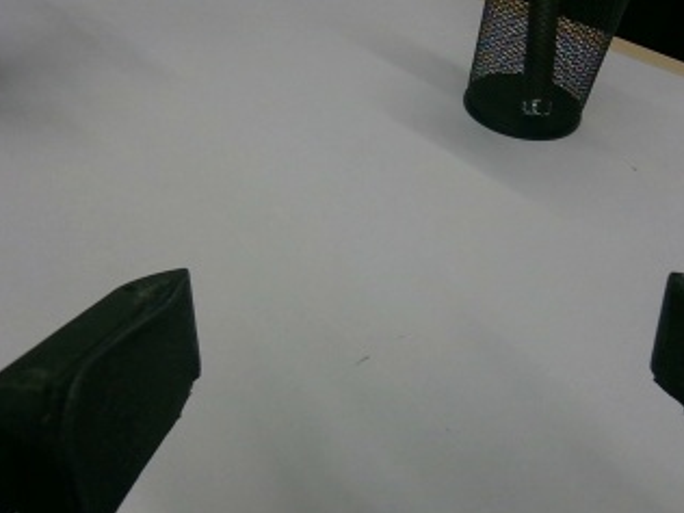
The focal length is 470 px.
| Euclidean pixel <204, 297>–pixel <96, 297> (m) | 0.046 |
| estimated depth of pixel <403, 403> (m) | 0.180 |
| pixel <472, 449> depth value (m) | 0.167 |
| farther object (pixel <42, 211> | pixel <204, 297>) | pixel <42, 211> |
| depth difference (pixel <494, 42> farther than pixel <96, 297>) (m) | 0.069 |
